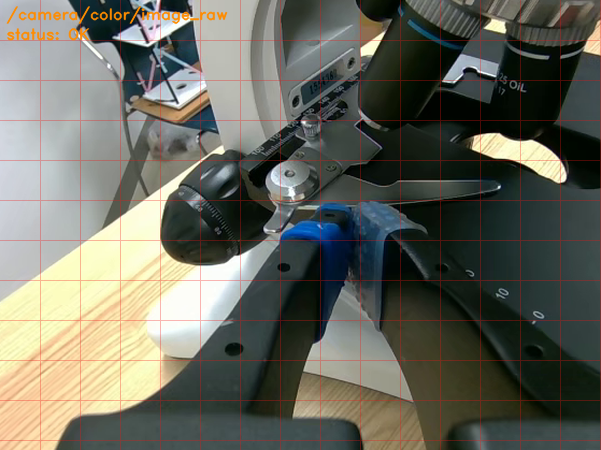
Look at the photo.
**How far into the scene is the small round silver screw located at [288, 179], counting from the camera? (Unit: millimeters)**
141 mm.

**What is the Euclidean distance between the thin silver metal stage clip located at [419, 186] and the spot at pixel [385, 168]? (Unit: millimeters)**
15 mm.

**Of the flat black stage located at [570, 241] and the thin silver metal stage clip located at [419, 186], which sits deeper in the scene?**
The thin silver metal stage clip.

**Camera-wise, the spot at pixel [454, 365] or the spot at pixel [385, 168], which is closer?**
The spot at pixel [454, 365].

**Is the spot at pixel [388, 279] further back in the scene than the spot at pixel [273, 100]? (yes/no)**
No.

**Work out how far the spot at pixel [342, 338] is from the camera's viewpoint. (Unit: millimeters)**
245 mm.

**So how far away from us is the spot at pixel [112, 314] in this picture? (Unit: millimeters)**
354 mm.

